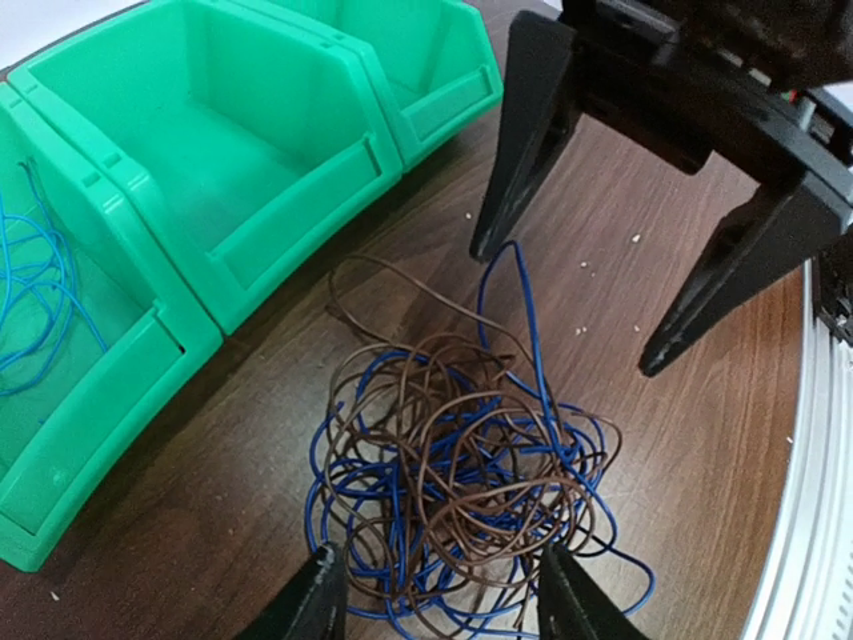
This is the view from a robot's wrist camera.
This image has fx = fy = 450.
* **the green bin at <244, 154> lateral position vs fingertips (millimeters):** left 115
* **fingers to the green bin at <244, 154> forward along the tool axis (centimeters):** 19
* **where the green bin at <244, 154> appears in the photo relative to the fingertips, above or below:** above
